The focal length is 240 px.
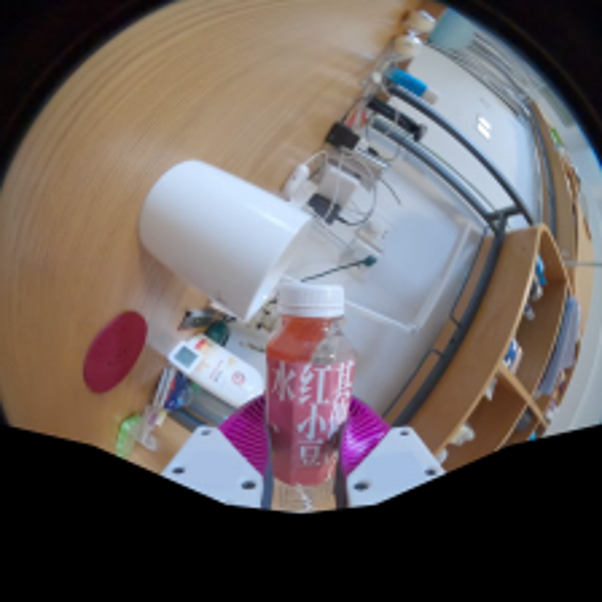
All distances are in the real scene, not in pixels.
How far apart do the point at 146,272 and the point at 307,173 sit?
287mm

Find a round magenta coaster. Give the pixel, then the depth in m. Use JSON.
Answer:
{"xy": [114, 350], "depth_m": 0.142}

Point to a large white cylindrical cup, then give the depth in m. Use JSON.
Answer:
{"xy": [221, 227], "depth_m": 0.103}

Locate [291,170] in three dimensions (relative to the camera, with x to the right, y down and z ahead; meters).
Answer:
(-0.016, -0.196, 0.318)

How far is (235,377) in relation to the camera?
0.34 meters

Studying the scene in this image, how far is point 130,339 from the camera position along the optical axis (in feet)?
0.54

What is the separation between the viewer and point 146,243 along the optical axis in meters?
0.12

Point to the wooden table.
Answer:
[162, 108]

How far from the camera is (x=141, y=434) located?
0.814 ft

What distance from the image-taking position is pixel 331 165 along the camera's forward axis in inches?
16.55

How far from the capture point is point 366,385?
0.59 meters

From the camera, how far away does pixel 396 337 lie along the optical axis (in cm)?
57.9

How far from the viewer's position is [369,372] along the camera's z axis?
584mm

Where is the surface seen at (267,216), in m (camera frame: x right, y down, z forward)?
(-0.016, -0.040, 0.107)

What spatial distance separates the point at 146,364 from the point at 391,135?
2.423 feet

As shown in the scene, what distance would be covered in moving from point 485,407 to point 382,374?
0.40 meters

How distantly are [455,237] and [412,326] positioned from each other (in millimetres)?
314

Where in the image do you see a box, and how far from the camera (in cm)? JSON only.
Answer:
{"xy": [194, 358], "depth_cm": 30.3}

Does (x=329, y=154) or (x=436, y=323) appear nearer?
(x=329, y=154)

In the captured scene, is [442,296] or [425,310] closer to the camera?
[425,310]

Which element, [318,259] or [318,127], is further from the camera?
[318,259]
